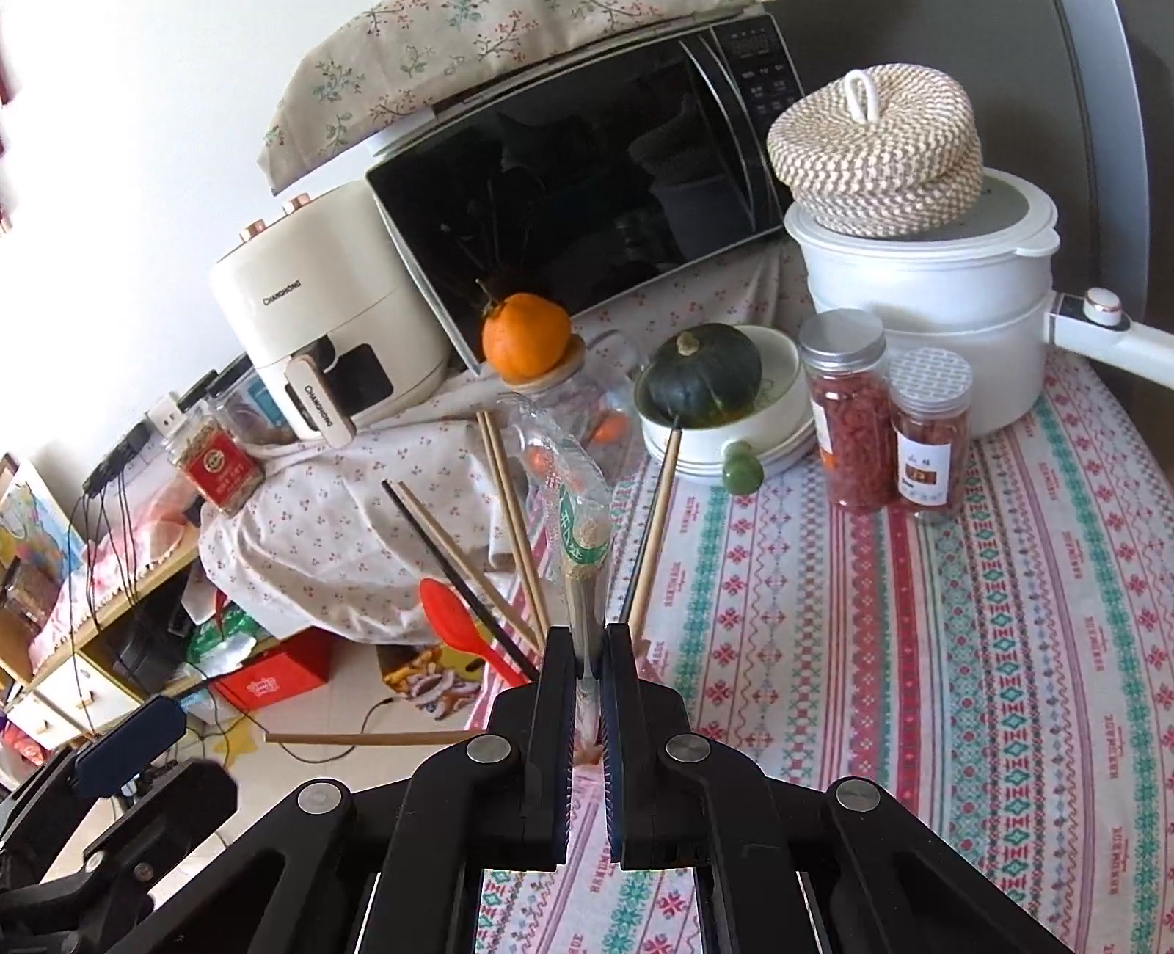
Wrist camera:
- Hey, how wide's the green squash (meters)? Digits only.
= 0.102
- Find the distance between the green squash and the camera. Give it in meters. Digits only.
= 0.421
